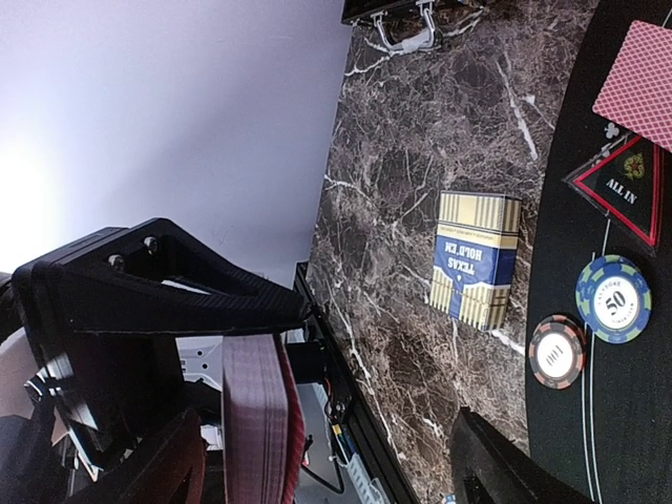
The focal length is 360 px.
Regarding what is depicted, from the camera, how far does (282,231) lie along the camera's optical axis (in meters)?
0.639

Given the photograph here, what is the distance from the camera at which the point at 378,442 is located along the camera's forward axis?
1.239 feet

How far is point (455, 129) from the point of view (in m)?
0.272

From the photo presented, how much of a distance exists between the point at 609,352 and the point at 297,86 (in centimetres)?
52.5

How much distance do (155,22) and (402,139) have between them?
397 mm

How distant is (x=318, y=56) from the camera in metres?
0.503

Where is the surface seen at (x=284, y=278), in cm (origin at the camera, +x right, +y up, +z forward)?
(-8.2, -5.0, 69.1)

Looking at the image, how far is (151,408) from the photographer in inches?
5.77

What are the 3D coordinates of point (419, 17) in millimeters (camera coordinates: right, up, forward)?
(94, 237, 301)

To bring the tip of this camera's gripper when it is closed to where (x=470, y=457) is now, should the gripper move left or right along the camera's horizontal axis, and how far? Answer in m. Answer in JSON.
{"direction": "right", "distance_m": 0.038}

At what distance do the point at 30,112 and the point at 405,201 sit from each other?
56.7 centimetres

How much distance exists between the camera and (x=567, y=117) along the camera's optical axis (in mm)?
169

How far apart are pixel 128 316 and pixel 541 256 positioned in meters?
0.215

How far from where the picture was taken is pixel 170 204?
55.4 centimetres

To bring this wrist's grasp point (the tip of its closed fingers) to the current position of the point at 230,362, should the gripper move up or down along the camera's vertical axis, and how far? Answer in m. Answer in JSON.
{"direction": "up", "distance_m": 0.022}

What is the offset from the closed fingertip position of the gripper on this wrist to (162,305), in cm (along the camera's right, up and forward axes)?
(-4.8, 3.7, 0.3)

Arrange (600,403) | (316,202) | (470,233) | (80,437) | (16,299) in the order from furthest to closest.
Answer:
1. (316,202)
2. (470,233)
3. (600,403)
4. (80,437)
5. (16,299)

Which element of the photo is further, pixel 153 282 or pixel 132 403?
pixel 132 403

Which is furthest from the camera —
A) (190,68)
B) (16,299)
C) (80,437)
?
(190,68)

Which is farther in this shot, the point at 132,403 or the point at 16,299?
the point at 132,403

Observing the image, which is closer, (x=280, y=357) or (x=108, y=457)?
(x=280, y=357)

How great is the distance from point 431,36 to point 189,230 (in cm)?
48.0

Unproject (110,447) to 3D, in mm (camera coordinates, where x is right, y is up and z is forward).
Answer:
(-99, -89, 127)

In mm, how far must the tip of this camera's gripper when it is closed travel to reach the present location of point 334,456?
463

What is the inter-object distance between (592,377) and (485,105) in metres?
0.200

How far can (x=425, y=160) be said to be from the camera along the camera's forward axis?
31.1 centimetres

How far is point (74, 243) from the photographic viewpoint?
119mm
